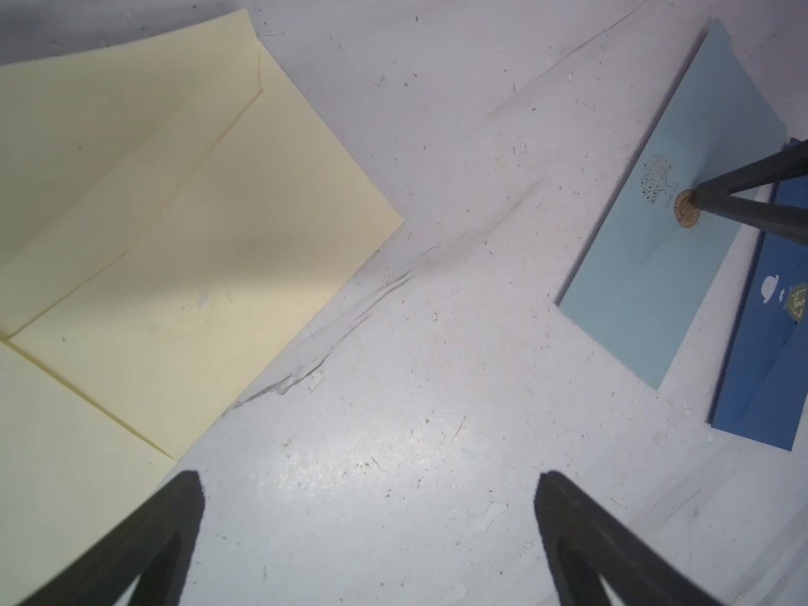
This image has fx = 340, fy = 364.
<question>If a curtain were drawn across the photo starting from the left edge, would the gold seal be hidden before the centre is?</question>
<answer>no</answer>
<question>Which side of the cream envelope needs a block so the gold seal can't slide sideways into it, right or left, from the camera's view?</question>
<answer>right</answer>
<question>Pushed sideways the long way to the frame's border, which border does the cream envelope hit, right or left?</question>
<answer>right</answer>
